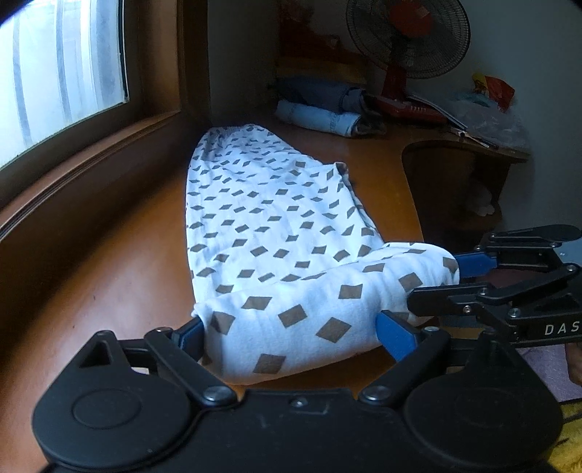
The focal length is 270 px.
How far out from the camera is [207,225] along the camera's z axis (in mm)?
286

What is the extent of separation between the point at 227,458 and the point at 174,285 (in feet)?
0.727

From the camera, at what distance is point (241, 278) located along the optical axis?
0.226 metres

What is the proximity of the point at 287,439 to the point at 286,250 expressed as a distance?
0.688 feet

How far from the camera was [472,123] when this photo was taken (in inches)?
27.82

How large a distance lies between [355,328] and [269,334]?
50 millimetres

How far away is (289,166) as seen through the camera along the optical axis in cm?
39.8

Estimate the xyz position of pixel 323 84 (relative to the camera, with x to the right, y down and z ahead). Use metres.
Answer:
(0.068, -0.413, 0.600)

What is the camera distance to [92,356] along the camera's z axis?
2.68 inches

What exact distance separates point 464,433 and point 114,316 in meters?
0.259

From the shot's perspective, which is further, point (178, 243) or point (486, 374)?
point (178, 243)

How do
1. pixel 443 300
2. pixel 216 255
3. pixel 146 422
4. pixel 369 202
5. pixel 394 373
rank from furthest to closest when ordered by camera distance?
1. pixel 369 202
2. pixel 216 255
3. pixel 443 300
4. pixel 394 373
5. pixel 146 422

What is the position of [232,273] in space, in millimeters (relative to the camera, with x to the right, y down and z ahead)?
(-55, 23, 231)

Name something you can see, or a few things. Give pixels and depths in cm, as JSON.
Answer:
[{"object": "wooden bench", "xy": [109, 277], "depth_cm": 23.8}]

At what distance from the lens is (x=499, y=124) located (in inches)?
26.14

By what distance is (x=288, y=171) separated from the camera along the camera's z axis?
0.387 meters

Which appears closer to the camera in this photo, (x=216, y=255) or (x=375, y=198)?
(x=216, y=255)

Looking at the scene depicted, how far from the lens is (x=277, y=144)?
484 millimetres
